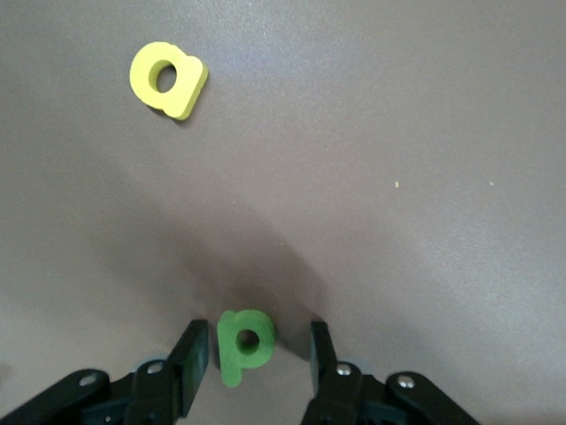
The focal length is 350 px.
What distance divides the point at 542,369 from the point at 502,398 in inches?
0.88

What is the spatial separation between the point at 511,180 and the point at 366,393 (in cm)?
10.6

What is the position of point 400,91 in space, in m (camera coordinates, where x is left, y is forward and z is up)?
(-0.047, 0.139, 0.049)

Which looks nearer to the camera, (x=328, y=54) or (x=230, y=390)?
(x=328, y=54)

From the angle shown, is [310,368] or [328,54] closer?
[328,54]

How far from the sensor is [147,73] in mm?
131

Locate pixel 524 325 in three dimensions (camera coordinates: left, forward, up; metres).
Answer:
(-0.110, 0.156, -0.051)

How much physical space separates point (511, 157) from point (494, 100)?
0.03 meters

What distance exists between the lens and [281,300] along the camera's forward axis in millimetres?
153

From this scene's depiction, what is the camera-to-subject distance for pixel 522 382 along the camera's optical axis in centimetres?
16.1

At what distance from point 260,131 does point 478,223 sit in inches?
3.98

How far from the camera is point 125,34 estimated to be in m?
0.14

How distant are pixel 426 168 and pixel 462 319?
2.81 inches

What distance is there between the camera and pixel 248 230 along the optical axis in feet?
0.49

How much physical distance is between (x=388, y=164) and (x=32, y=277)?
0.16 meters

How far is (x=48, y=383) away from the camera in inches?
6.28

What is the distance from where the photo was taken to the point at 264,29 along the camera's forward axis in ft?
0.44

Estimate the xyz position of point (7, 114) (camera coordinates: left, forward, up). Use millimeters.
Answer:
(112, 140, 40)

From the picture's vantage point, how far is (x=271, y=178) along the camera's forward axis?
0.14 meters

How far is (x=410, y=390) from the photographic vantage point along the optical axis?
0.335 feet
